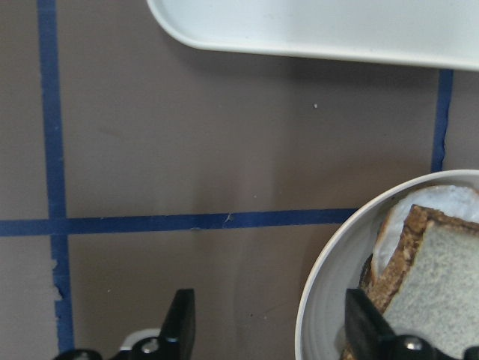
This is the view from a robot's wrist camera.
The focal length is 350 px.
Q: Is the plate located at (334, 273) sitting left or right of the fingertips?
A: Right, that's it.
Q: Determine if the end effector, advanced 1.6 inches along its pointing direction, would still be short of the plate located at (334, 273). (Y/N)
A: Y.
